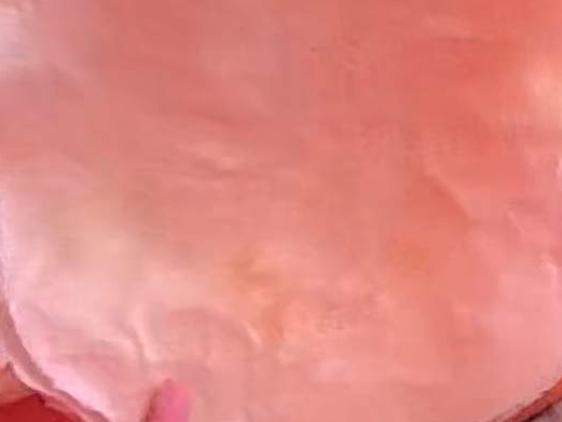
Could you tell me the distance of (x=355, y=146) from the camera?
439mm

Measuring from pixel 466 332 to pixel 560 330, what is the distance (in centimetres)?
5.3

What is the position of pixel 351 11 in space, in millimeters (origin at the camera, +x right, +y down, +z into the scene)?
(39, -109, 427)

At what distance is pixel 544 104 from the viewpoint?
40.1 centimetres

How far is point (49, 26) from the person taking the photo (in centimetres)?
45.8

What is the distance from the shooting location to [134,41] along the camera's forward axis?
455 mm

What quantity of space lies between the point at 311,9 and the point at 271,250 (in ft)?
0.44

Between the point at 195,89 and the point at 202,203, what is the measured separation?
0.205 feet

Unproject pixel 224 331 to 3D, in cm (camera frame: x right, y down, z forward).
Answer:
(-2.7, 6.5, 44.0)

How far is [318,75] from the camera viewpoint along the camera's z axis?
1.436ft

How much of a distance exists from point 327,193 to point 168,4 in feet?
0.43

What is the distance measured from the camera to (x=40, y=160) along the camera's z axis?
18.22 inches

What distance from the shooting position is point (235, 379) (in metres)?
0.44

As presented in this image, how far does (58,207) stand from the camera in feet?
1.50

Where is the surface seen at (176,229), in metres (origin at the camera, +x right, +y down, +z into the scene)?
(-0.052, 0.010, 0.449)

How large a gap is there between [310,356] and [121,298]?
0.10 m

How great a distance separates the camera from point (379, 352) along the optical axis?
437mm
